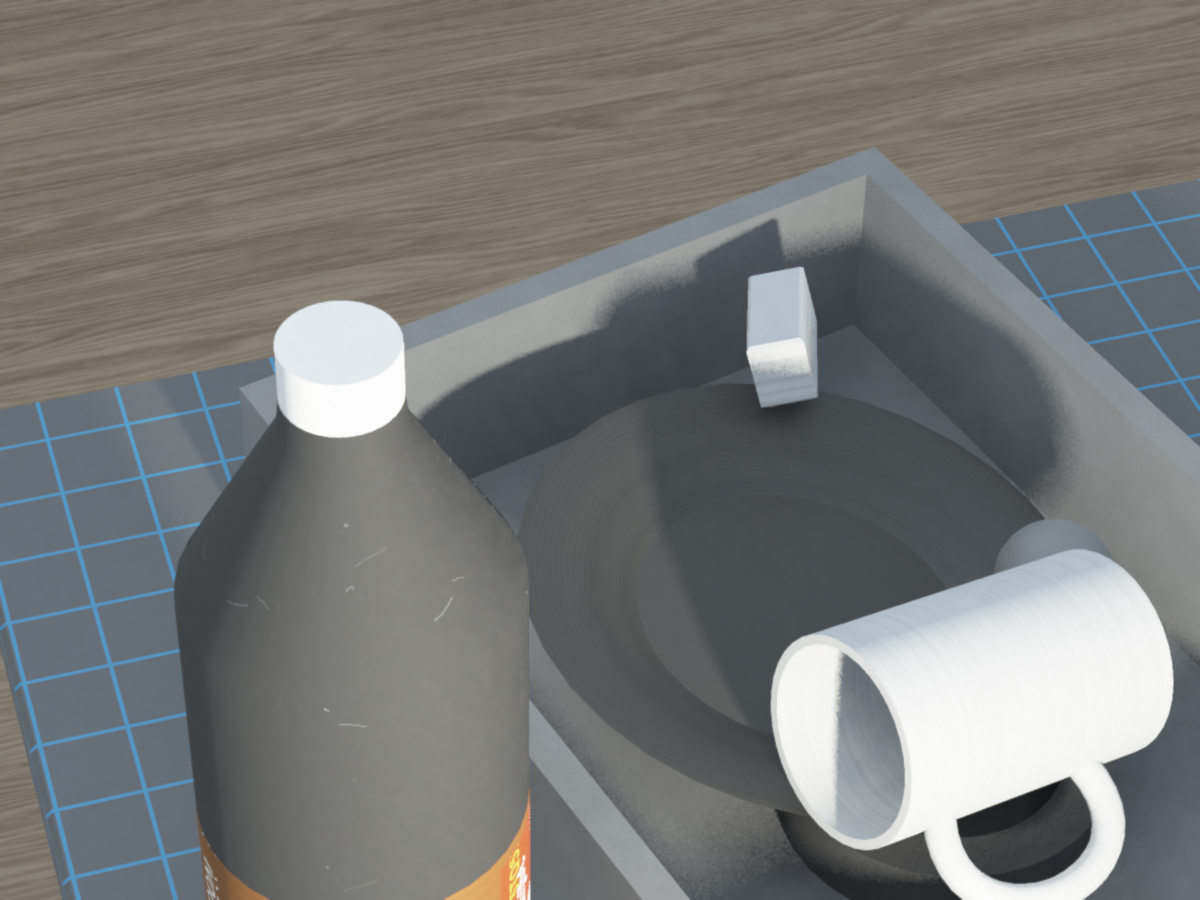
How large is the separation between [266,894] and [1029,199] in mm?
1951

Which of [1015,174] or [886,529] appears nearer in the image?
[886,529]

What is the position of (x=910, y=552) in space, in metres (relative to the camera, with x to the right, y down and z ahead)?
(0.105, 0.035, 1.108)

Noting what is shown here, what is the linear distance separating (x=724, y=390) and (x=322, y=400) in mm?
389

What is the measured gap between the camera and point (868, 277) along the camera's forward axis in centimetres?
121.9

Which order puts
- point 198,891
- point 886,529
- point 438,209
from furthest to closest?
point 438,209 > point 886,529 > point 198,891

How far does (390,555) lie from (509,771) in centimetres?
8.6

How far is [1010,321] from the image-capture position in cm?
114.2

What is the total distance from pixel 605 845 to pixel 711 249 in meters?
0.285

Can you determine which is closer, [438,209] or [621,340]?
[621,340]

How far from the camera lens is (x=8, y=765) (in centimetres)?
224.7

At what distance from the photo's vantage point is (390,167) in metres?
2.734

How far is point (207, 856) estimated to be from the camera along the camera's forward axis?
86.0cm

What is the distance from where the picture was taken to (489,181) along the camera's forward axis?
8.932 feet

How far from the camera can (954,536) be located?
1110 millimetres

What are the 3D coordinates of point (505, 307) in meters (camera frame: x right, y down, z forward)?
(-0.033, -0.049, 1.136)

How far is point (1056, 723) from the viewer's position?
97.4 cm
